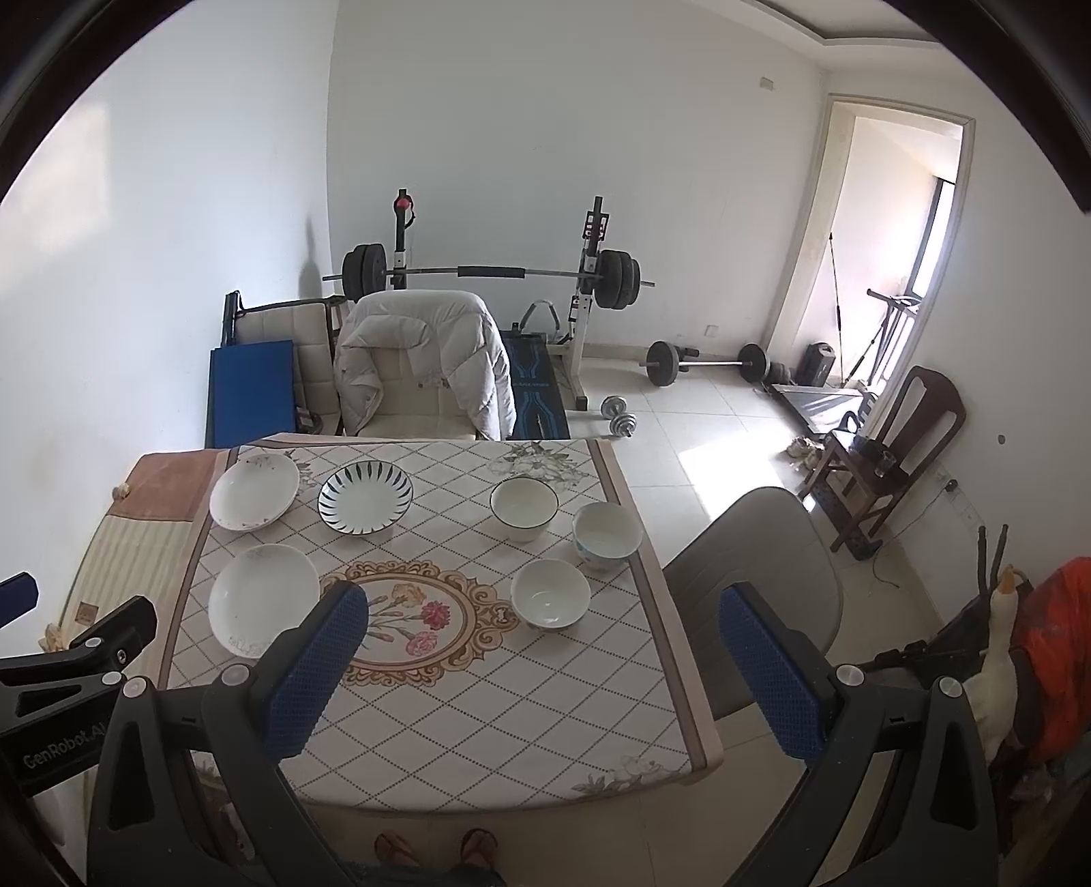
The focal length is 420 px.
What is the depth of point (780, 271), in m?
2.41
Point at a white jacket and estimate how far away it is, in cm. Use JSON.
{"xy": [449, 333], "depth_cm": 125.5}
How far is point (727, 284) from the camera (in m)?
2.48
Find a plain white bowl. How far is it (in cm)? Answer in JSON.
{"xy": [551, 592], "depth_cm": 64.2}
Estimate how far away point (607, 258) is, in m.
1.96
